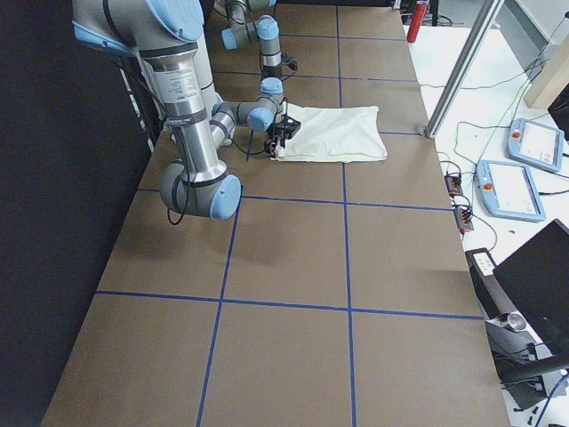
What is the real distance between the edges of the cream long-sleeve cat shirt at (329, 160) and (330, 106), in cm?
32.1
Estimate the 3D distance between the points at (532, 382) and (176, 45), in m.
1.280
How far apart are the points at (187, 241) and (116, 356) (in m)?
0.394
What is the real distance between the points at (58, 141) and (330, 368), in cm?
95.8
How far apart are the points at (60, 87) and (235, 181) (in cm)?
52.8
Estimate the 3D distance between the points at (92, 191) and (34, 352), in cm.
47.1
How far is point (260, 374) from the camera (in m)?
0.906
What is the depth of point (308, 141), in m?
1.406
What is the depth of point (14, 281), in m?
0.772
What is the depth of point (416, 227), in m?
1.178
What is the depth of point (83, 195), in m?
1.005
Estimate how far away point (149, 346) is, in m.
0.943
